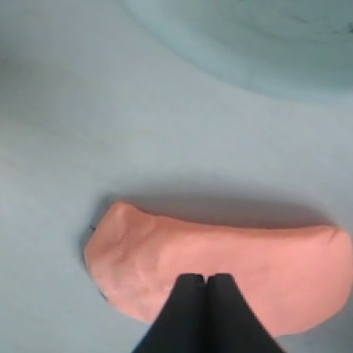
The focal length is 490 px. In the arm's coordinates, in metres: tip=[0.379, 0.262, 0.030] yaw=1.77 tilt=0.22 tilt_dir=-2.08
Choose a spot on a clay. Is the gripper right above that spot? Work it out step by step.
Clay: at (282, 257)
Spot straight below the gripper: (225, 253)
Offset right in the picture ~ 0.018 m
Offset up in the picture ~ 0.000 m
Picture right, in the arm's axes = (cos(yaw), sin(yaw)) = (cos(1.77), sin(1.77)) = (-0.198, 0.980)
Picture up, in the arm's axes = (-sin(yaw), cos(yaw)) = (-0.980, -0.198)
Move = offset right * picture right + offset up * picture up = 0.018 * (-0.198, 0.980) + 0.000 * (-0.980, -0.198) = (-0.004, 0.018) m
New position = tip + move = (0.379, 0.262) + (-0.004, 0.018) = (0.375, 0.280) m
Length of the move = sqrt((-0.004)**2 + 0.018**2) = 0.018 m
Lined up (within 0.02 m)? 0.018 < 0.02, so yes
